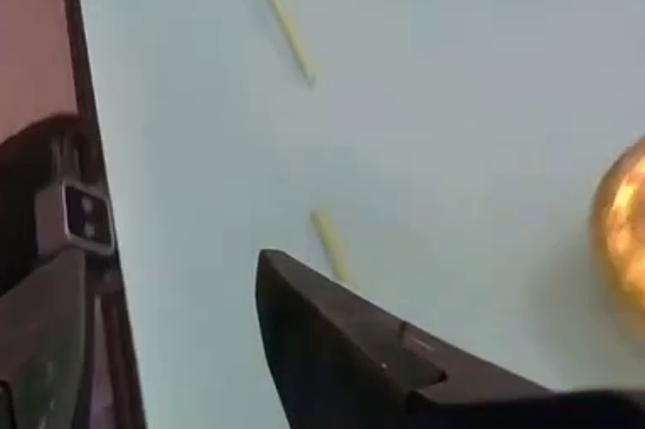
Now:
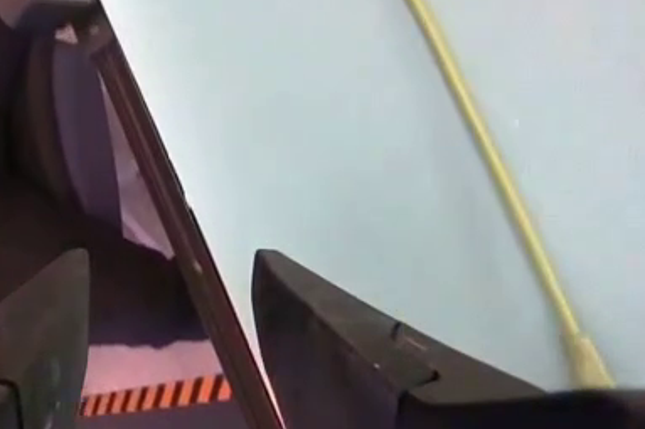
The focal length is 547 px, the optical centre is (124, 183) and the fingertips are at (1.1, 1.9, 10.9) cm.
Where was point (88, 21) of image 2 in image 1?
[105, 267]
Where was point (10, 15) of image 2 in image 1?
[46, 245]
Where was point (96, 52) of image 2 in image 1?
[107, 294]
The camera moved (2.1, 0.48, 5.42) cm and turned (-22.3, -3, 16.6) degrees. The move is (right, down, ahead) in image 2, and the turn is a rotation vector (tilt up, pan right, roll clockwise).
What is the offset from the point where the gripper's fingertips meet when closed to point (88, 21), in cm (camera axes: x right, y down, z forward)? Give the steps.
In image 1: (105, 267)
Lens distortion: small
Corrected for the turn = (105, 267) rotated by (22.3, 3, -16.6) degrees = (127, 52)
Disparity in x = 127 - 88 = 39 px
Pixels from centre = 127 - 124 = 3 px
Depth = (focal length * move right - pixels from centre * move ahead) / disparity = (547 * 2.1 - 3 * 5.42) / 39 = (1148.7 - 16.26) / 39 = 1132.44 / 39 = 29.0 cm
Right of the camera = (x - centre x) * depth / focal length = (88 - 124) * 29.0 / 547 = -1.9 cm
Down from the camera = (y - centre y) * depth / focal length = (21 - 183) * 29.0 / 547 = -8.6 cm
From the fingertips = (right, down, depth) - fingertips = (-1.9, -8.6, 29.0) - (1.1, 1.9, 10.9) = (-3.0, -10.5, 18.1) cm
Would the fingertips close on that exact spot? no
